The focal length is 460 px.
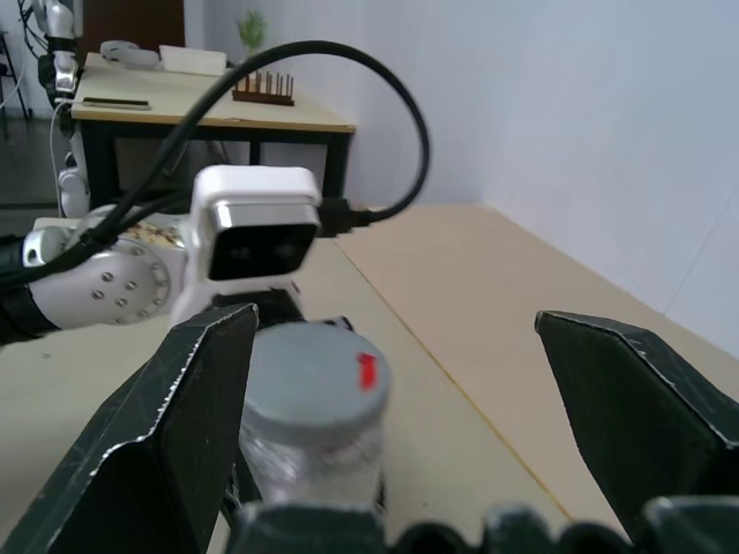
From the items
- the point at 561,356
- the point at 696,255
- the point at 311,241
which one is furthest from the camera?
the point at 696,255

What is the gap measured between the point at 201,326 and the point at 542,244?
2.680ft

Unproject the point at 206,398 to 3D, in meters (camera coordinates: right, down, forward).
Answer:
(-0.024, 0.019, 0.070)

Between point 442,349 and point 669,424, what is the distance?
1.437ft

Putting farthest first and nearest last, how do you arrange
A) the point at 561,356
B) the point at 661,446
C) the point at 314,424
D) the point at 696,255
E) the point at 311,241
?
the point at 696,255, the point at 311,241, the point at 314,424, the point at 561,356, the point at 661,446

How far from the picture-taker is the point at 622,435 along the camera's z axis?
7.4 centimetres

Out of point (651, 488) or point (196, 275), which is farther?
point (196, 275)

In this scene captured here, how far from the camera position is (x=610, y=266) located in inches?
27.80

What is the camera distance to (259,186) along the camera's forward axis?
17.6cm

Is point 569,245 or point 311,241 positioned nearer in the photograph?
point 311,241

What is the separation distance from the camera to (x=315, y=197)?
192mm

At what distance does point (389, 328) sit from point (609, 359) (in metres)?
0.44

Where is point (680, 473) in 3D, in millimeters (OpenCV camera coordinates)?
(43, 27, 62)

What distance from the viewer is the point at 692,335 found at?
23.95 inches

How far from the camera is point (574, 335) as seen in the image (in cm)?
8.8

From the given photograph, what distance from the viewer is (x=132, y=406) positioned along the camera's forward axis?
61 millimetres

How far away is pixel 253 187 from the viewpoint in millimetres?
175

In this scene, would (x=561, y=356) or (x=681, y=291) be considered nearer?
(x=561, y=356)

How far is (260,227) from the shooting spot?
0.568ft

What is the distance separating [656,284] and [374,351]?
62.8cm

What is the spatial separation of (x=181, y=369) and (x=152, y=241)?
0.674 feet

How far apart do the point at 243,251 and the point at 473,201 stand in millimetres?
830

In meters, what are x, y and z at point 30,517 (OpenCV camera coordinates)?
(-0.038, 0.027, 0.051)
